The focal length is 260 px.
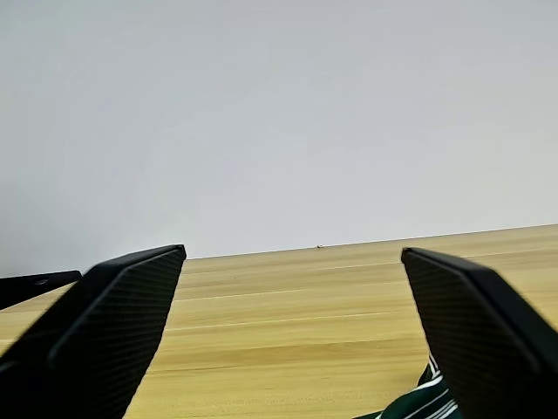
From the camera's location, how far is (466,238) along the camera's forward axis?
2.372 feet

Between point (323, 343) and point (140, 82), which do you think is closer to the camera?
point (323, 343)

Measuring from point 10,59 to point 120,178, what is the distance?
447 millimetres

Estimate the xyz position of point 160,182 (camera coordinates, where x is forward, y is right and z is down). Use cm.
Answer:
(76.7, -35.4, -12.8)

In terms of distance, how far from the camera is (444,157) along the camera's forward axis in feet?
2.374

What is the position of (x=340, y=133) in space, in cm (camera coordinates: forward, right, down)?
(72.3, 15.9, -25.7)

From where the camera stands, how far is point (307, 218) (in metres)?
0.773

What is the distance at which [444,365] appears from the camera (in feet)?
0.239

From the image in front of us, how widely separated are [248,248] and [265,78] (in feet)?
1.547

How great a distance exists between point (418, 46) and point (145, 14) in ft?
2.334

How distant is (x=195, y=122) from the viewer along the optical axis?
732 mm

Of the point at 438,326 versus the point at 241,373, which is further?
the point at 241,373

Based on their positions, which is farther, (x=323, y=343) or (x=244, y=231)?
(x=244, y=231)

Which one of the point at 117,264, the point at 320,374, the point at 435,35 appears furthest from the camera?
the point at 435,35

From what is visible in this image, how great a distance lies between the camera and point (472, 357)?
0.198 feet

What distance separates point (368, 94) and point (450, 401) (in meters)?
0.713

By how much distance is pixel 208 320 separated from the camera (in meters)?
0.392

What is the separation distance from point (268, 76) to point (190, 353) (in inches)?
26.67

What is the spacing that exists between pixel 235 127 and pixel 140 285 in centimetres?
72.6

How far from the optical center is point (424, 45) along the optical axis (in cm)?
67.3

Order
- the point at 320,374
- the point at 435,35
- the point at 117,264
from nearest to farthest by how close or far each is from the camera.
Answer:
1. the point at 117,264
2. the point at 320,374
3. the point at 435,35

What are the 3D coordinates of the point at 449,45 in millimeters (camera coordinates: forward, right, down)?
(670, 425, -461)

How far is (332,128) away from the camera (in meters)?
0.722
